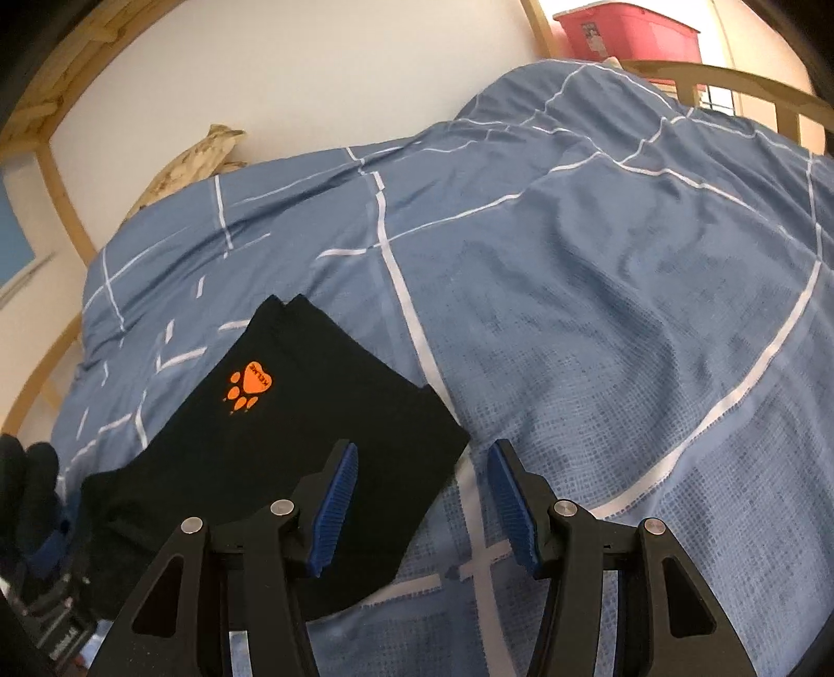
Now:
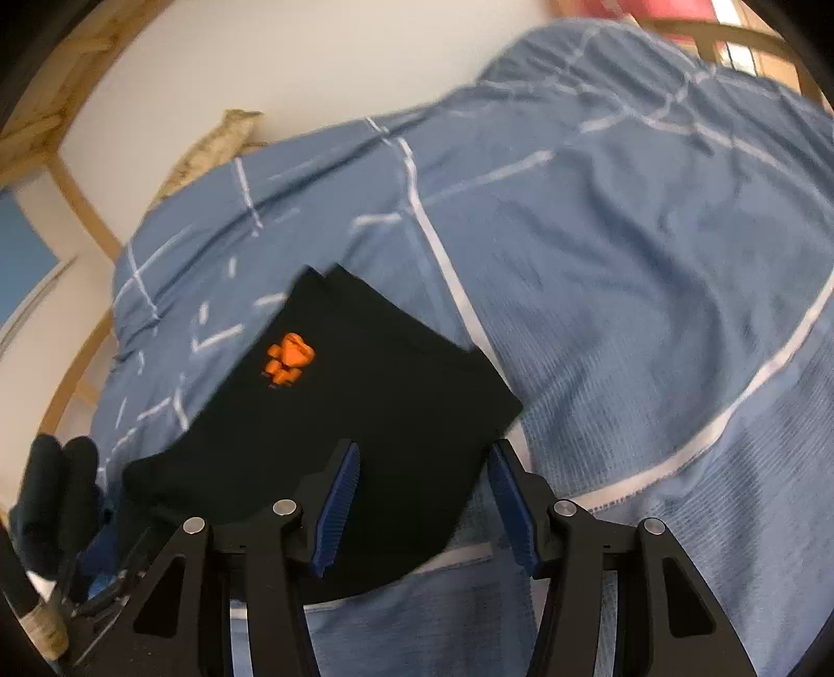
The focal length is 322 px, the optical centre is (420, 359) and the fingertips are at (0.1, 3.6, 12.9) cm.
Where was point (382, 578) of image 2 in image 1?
[334, 606]
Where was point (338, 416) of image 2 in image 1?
[293, 446]
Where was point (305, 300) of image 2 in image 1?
[268, 329]
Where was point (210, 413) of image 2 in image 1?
[169, 433]
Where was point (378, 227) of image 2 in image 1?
[344, 261]
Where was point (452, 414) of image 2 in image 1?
[403, 450]
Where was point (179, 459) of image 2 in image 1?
[136, 476]
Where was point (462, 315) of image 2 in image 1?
[418, 353]
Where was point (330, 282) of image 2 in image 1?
[293, 313]
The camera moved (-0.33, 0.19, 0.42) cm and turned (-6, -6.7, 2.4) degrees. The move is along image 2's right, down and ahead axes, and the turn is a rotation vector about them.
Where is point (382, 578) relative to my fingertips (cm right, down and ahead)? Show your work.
Match in image 1: (334, 606)
Lens distortion: too large to triangulate
Depth by eye: about 10.3 cm
Right of the camera: about -1.5 cm
Down from the camera: about 8.5 cm
Offset = (right, down, depth) - fingertips = (-1.5, 8.5, 10.3) - (0.1, 3.6, 12.9) = (-1.6, 4.9, -2.6) cm
Between the fingers? no
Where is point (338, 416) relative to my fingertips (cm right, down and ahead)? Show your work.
Match in image 1: (293, 446)
Lens distortion: small
With the camera's turn undone = (293, 446) rotated by (6, 6.7, -2.4) degrees = (340, 412)
Parallax in y = 412 - 416 = -4 px, too small to triangulate
Depth by eye: about 17.1 cm
Right of the camera: about -4.5 cm
Down from the camera: about 3.1 cm
Offset = (right, down, depth) - fingertips = (-4.5, 3.1, 17.1) - (0.1, 3.6, 12.9) = (-4.6, -0.5, 4.2) cm
Between the fingers? no
